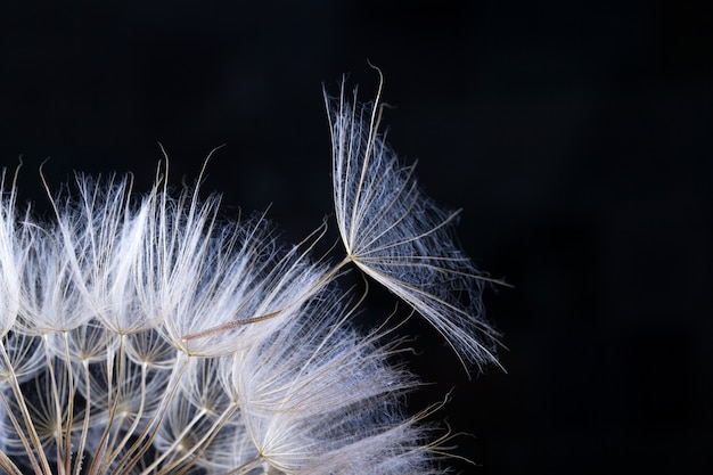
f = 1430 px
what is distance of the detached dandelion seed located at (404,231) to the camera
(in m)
0.150 metres.
